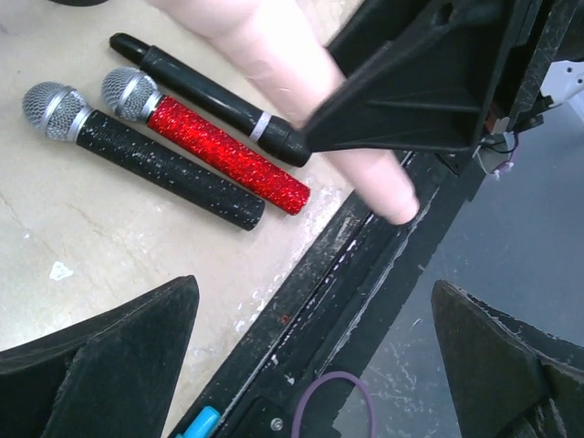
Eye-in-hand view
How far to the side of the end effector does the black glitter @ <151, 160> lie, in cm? 16.7 cm to the left, more or less.
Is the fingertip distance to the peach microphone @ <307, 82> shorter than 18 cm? Yep
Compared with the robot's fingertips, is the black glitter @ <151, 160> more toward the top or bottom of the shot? The black glitter @ <151, 160> is nearer the top of the shot than the robot's fingertips.
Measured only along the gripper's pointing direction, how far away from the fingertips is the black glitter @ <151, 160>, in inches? 8.4 in along the approach axis.
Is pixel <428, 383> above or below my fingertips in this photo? Pixel <428, 383> appears below the fingertips in the photo.
